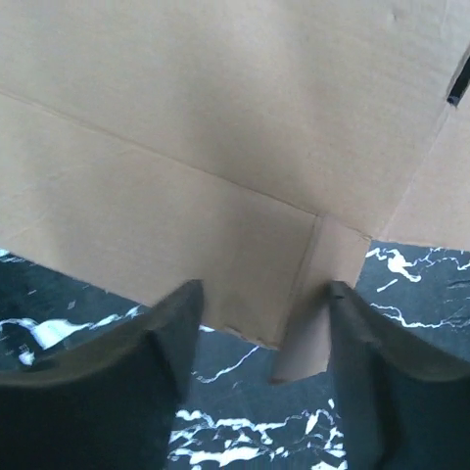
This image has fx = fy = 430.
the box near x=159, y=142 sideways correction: 3.5 centimeters to the left.
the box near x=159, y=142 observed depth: 14.7 centimeters.
